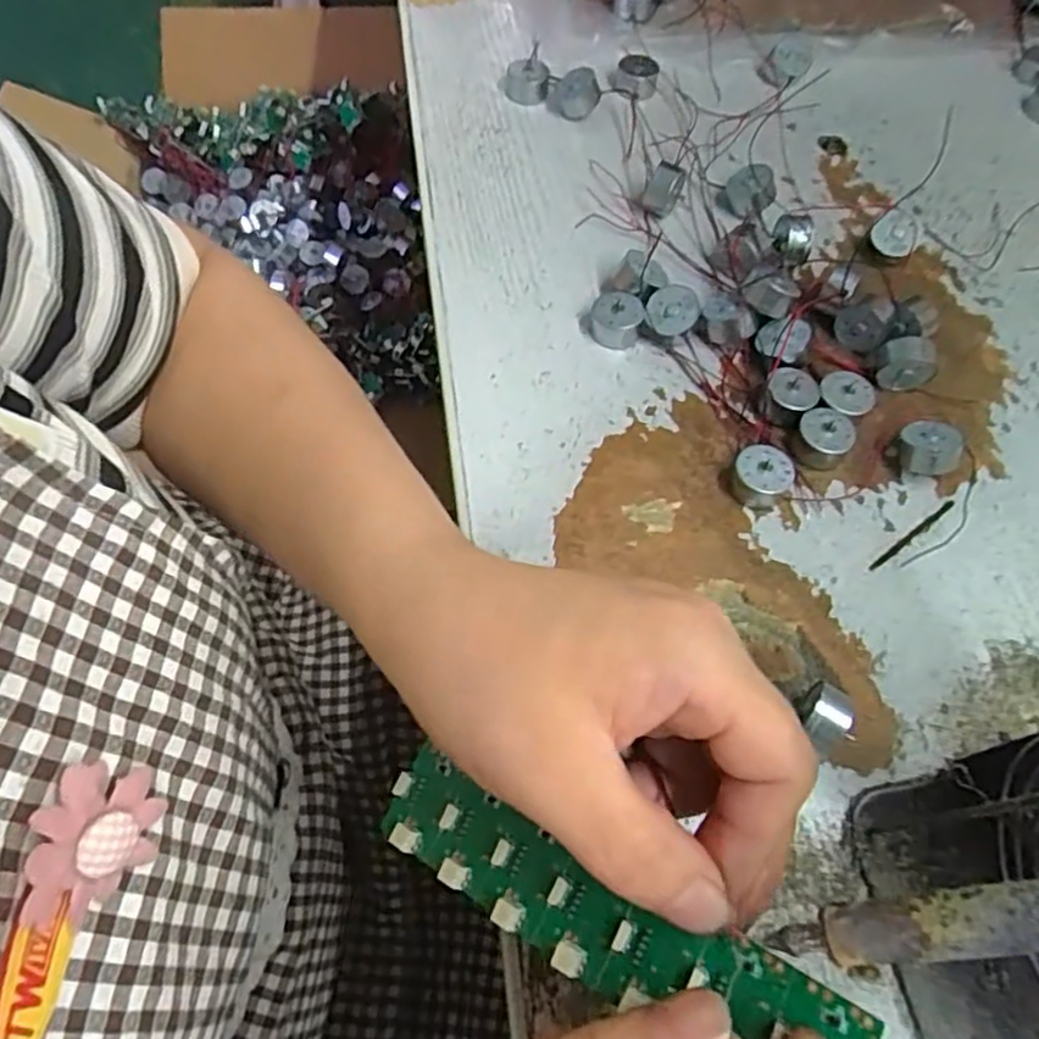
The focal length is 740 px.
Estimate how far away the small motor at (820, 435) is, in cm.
31.6
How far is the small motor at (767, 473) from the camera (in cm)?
30.5
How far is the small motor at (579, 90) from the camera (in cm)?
41.5
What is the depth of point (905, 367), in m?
0.324
